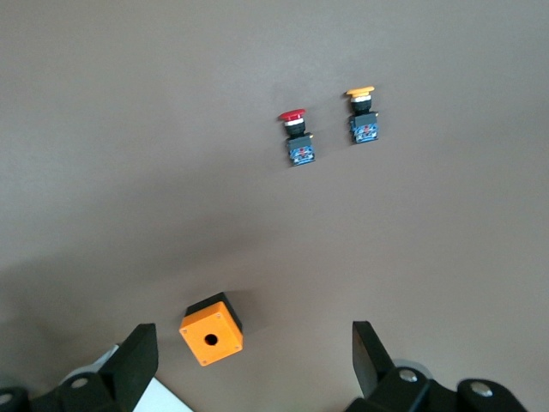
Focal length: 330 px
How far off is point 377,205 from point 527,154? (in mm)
Roughly 258 mm

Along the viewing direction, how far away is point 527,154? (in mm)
Roughly 536 mm

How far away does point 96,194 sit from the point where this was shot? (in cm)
Roughly 51 cm

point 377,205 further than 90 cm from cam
No

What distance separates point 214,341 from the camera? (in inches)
Roughly 21 in

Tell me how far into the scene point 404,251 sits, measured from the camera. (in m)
Roughly 0.57 m

